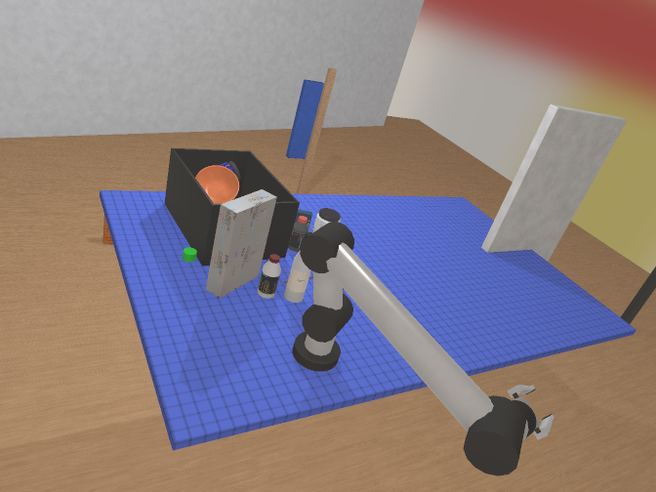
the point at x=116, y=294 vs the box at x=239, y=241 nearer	The box at x=239, y=241
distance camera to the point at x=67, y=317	2.46 m
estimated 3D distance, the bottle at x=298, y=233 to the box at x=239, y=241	0.39 m
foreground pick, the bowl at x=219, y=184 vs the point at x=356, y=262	The point at x=356, y=262
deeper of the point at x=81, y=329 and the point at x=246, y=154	The point at x=81, y=329
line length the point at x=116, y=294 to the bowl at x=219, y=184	1.29 m
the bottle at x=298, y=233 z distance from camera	1.80 m
